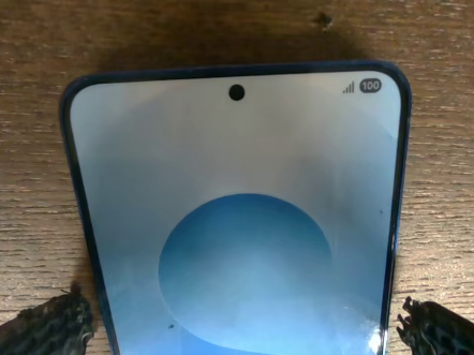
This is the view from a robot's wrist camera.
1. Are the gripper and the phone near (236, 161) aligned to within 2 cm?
Nope.
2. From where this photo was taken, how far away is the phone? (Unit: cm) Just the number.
7.8
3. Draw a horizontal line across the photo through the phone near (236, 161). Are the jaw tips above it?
Nope.
